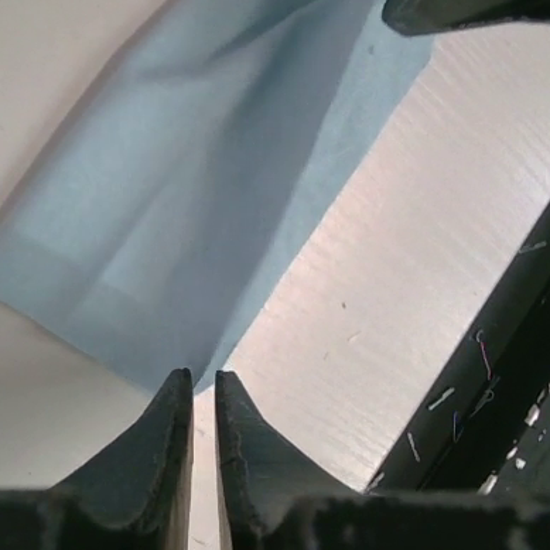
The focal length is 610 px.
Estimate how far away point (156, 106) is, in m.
0.153
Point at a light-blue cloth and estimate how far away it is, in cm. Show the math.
Pixel: (170, 202)
Endpoints: (105, 78), (317, 221)
Size in pixels = sqrt((317 - 105)**2 + (221 - 78)**2) = 256 px
Real size ~ 6.8 cm
Distance from the camera = focal length * real size / size in pixels = 610 * 6.8 / 256 = 16.2 cm
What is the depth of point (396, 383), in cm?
19.1
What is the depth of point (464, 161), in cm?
18.5
